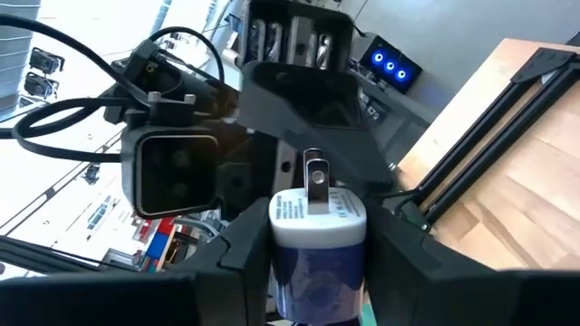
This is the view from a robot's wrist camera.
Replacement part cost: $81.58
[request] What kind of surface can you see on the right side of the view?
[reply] There is a light brown wooden surface on the right.
[request] At what distance from the camera does pixel <508, 156> appear?
[reply] 455 mm
[request] How far is pixel <291, 93> to the purple-and-white plug near <316, 240>?
[reply] 83 mm
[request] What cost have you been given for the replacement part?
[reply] The replacement part costs $81.58.
[request] Can you tell how far the purple-and-white plug near <316, 240> is from the camera?
[reply] 79 mm
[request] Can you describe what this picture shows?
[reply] A close-up from my gripper camera shows a white and purple-blue plug with metal prongs between dark fingers, with black robotic hardware, cables and a wooden surface behind it.
[request] Give the depth of pixel <372, 246> relative to the camera.
[reply] 84 mm
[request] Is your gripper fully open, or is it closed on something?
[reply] It is closed on a white and purple-blue plug.
